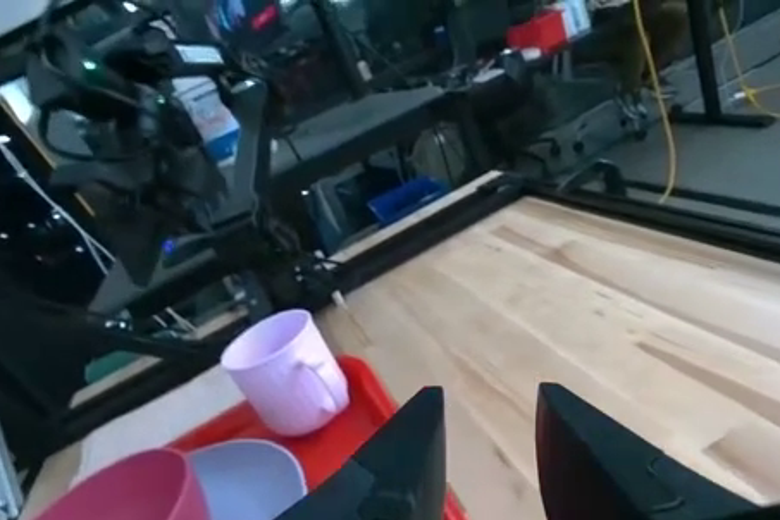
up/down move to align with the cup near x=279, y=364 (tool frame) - down by 143 mm
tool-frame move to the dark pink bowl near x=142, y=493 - left by 226 mm; down by 211 mm; forward by 238 mm
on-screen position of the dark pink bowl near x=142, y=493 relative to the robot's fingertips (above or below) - below
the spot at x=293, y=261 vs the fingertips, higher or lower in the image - higher
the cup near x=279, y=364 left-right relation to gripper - left
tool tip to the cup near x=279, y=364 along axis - 315 mm
